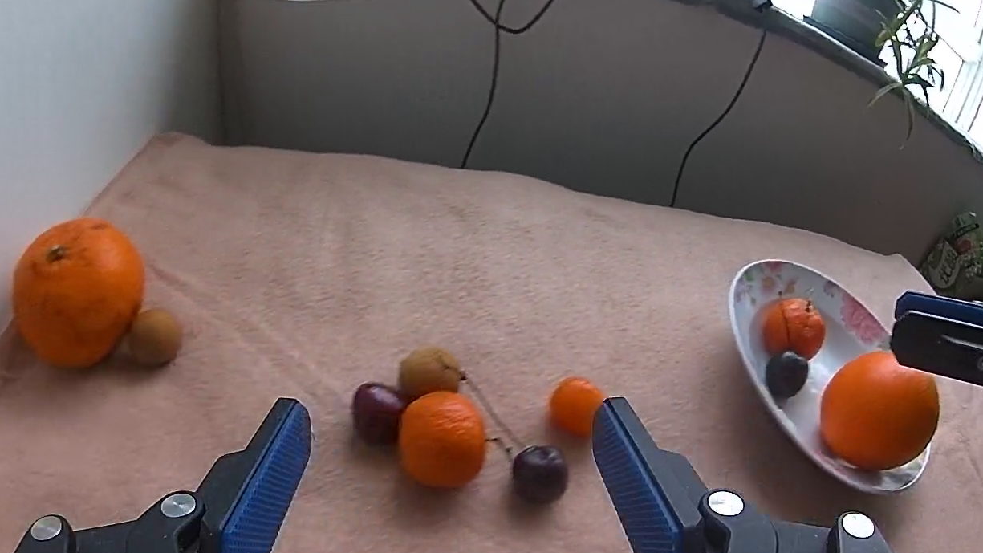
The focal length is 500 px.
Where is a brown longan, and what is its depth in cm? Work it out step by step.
Position in the image: (430, 374)
Edge pixels: (397, 379), (459, 365)
Size in pixels = sqrt((459 - 397)**2 + (379 - 365)**2) = 64 px
Real size ~ 2.6 cm
Depth = focal length * real size / size in pixels = 500 * 2.6 / 64 = 20.3 cm
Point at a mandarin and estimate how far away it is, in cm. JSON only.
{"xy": [444, 438], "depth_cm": 16.6}
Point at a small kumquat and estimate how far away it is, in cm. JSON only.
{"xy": [576, 406], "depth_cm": 20.0}
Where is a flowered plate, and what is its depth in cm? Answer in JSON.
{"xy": [751, 298], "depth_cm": 26.6}
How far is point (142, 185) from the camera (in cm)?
28.4
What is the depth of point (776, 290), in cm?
27.8
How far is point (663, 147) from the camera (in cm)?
48.3
